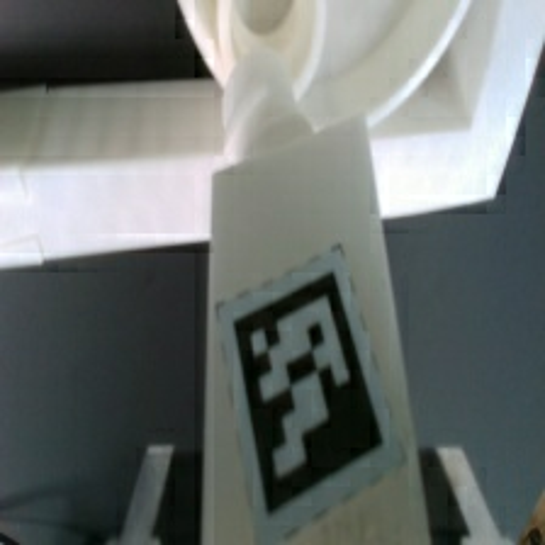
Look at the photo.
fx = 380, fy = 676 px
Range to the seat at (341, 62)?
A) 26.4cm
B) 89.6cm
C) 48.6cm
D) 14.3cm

D

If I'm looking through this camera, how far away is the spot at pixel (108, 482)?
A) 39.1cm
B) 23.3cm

B

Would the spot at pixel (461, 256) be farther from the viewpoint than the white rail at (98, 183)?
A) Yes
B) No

A

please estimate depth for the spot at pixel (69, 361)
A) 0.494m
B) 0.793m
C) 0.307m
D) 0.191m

D

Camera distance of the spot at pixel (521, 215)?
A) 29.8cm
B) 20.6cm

B

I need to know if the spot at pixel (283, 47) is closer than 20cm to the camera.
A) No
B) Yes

B

